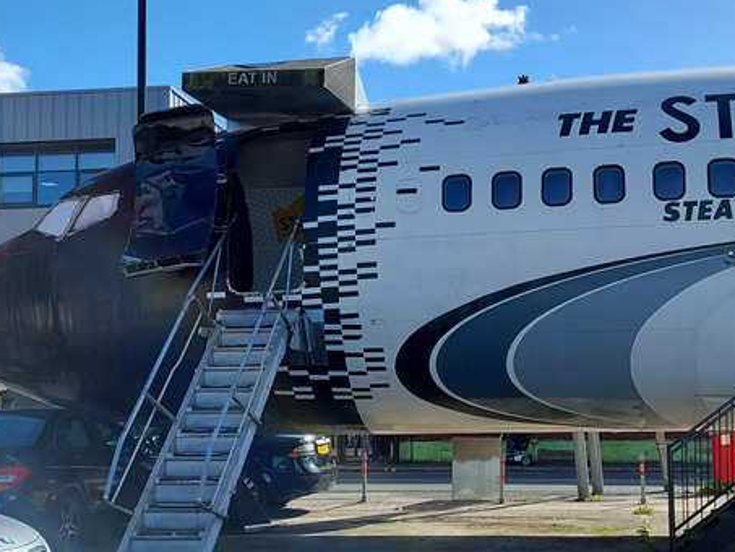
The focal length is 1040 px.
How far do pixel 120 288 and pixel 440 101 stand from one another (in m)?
4.02

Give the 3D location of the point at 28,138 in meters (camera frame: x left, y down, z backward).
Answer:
(11.20, -4.52, -35.20)

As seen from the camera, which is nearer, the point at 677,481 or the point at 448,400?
the point at 448,400

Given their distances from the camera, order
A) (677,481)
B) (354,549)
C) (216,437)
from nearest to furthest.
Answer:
(216,437) < (354,549) < (677,481)

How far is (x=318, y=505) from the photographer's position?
17.7m

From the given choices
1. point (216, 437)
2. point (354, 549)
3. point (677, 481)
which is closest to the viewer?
point (216, 437)

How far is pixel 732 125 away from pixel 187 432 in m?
6.01

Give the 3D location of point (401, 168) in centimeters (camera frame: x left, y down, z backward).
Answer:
(-35, -110, -1063)

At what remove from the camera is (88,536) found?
38.9 ft

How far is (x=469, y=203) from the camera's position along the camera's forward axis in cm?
1027

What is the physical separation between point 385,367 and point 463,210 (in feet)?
5.85

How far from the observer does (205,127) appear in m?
11.7

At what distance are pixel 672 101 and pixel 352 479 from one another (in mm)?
17252

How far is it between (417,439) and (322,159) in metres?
21.6

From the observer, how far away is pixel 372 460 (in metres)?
32.7

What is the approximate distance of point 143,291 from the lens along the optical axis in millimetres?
11437

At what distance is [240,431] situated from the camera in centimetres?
985

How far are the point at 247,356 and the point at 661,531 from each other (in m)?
5.88

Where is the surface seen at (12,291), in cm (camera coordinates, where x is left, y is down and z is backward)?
(398, 18, -1190)

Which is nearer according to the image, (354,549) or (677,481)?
(354,549)

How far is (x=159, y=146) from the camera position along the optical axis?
38.7 feet

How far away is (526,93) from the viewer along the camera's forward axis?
10.9 m

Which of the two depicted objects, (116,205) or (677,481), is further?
(677,481)
